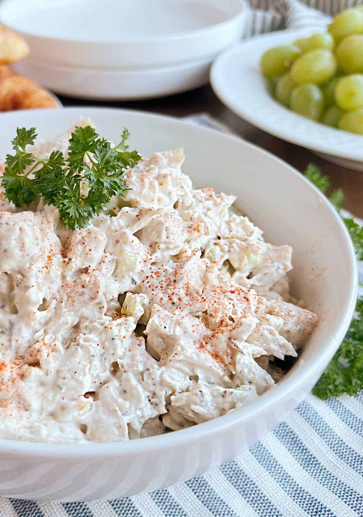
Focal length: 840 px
**Please give distance of the green grape located at (314, 67) from the spot at (83, 190).**
approx. 194 mm

**In this picture, how far from the camera is the green grape located at (314, 67)?**
approx. 481 mm

**Tell me how far into the scene the spot at (110, 436) sits, measured from the camera.**
approx. 310 mm

